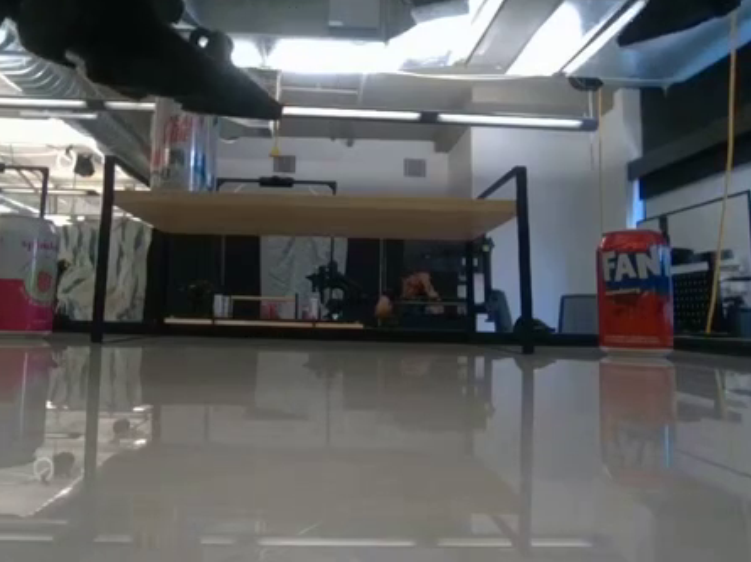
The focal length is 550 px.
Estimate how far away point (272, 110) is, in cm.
36.2
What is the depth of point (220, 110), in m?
0.375
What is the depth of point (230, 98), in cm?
30.1
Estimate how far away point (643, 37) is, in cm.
52.7
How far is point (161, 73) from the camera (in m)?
0.297
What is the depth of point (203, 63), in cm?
29.7
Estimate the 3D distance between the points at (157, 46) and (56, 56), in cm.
5.3
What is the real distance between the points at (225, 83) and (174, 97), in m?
0.122
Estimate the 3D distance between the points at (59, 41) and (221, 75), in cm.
8.5
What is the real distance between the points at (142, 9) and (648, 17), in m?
0.468
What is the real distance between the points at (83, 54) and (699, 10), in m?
0.453
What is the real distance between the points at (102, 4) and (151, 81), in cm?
4.3
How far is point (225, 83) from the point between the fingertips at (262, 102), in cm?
3.7
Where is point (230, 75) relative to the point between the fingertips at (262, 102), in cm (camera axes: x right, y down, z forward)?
-1.4, -0.5, -3.5
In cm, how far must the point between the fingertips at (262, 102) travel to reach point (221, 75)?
3.9
